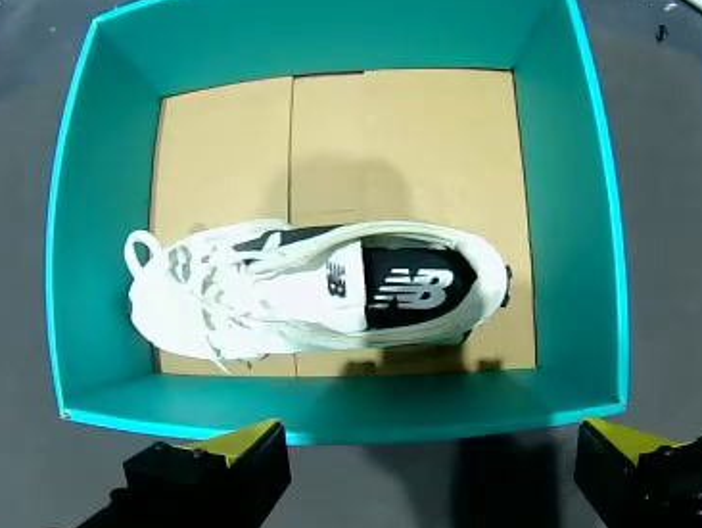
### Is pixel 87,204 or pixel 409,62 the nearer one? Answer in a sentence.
Pixel 87,204 is closest.

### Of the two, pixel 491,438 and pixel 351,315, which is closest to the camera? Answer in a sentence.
It's pixel 351,315.

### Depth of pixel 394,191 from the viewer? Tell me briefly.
Approximately 34.6cm.

